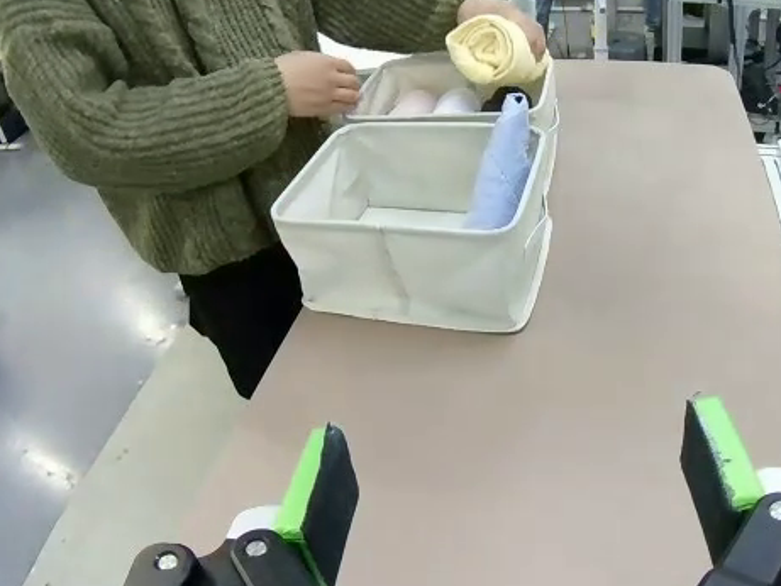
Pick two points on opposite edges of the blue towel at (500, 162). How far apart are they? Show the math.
Physical span ≈ 5.3 cm
Edges: (484, 158), (529, 171)
Span in the image = √((529 − 484)² + (171 − 158)²) = 47 px
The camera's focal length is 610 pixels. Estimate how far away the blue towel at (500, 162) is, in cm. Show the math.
Distance = focal length × physical span / span in the image = 610 × 5.3 / 47 = 68.8 cm
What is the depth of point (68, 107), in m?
0.51
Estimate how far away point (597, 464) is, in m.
0.53
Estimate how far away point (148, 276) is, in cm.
236.6
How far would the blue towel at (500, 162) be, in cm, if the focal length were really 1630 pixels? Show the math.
Distance = focal length × physical span / span in the image = 1630 × 5.3 / 47 = 183.8 cm
